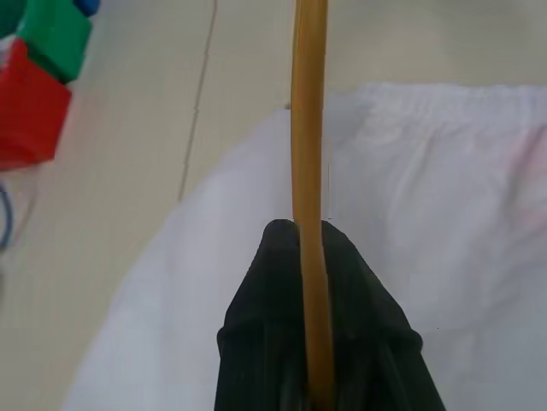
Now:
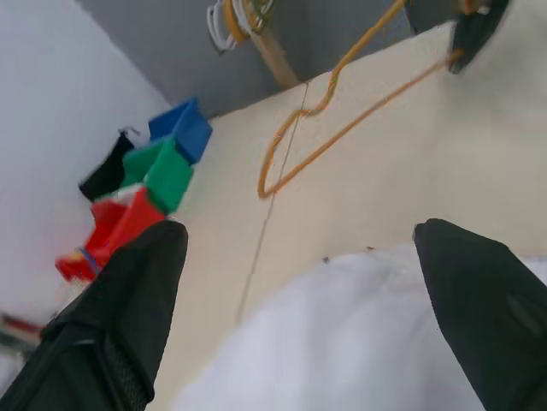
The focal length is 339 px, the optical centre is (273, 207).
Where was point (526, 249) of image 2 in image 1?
[523, 79]
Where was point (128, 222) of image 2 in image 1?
[9, 89]
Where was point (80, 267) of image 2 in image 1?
out of view
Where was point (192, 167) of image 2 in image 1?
[90, 20]
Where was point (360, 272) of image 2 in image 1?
[335, 120]
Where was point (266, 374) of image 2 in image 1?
[231, 246]
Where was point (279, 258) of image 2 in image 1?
[224, 119]
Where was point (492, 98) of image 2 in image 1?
out of view
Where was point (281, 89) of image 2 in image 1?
out of view
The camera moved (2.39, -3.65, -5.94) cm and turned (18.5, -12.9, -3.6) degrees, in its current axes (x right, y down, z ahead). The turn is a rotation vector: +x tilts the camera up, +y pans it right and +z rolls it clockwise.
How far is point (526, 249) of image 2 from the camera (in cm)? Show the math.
Match in image 1: (523, 79)
Lens distortion: small
Corrected for the turn = (523, 79) rotated by (-18.5, 12.9, 3.6) degrees = (648, 200)
Parallax in x = 648 − 526 = 122 px
Pixels from centre = 648 − 273 = 375 px
Depth = (focal length × move right − pixels from centre × move ahead) ÷ parallax = (339 × 2.39 − 375 × (-5.94)) ÷ 122 = (810.21 − (-2227.5)) ÷ 122 = 3037.71 ÷ 122 = 24.9 cm
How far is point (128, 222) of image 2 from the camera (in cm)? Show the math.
Match in image 1: (9, 89)
Lens distortion: too large to triangulate
Depth by eye ≈ 51.9 cm
